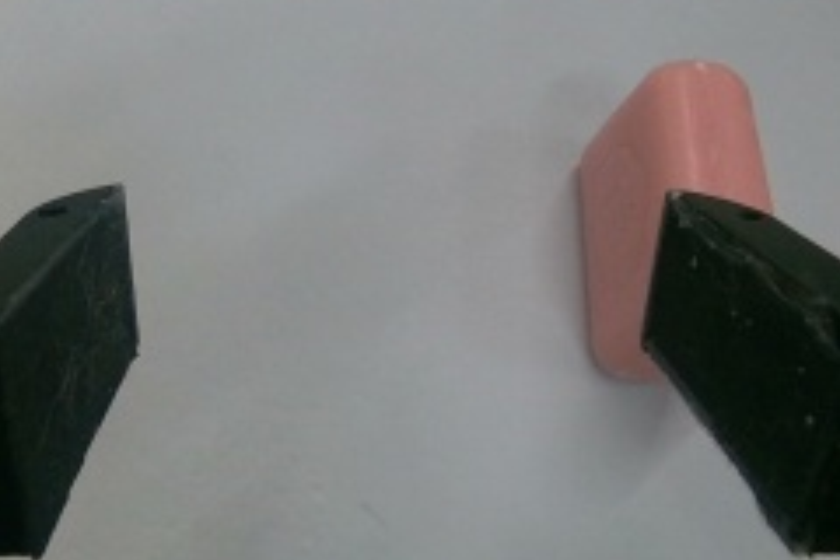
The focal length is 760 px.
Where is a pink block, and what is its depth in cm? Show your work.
Position in the image: (673, 141)
Opposite edges: (588, 317), (741, 83)
Apparent span = √((741 - 588)² + (317 - 83)²) = 280 px
Physical span ≈ 7.4 cm
Depth = focal length · physical span / apparent span = 760 · 7.4 / 280 = 20.1 cm
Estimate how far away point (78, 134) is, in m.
0.222
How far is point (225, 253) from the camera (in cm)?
21.3
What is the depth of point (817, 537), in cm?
7.7
